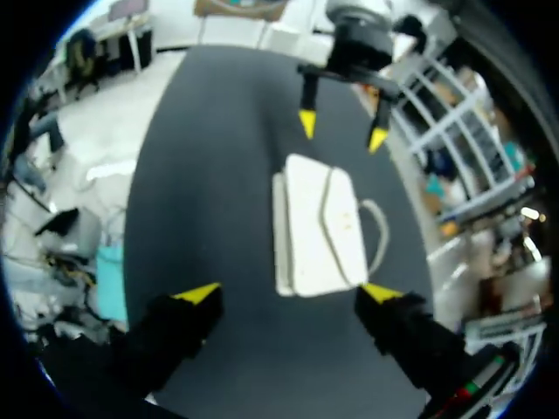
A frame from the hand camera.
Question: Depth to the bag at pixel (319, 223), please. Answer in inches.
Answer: 9.9 inches

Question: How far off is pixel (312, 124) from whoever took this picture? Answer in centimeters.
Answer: 22.8 centimeters

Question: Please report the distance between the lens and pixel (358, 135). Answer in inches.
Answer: 19.1 inches

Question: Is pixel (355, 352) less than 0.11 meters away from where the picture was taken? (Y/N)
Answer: N

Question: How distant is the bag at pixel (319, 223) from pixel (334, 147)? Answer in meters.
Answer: 0.250 meters

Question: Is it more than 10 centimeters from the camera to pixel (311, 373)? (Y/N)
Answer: Y

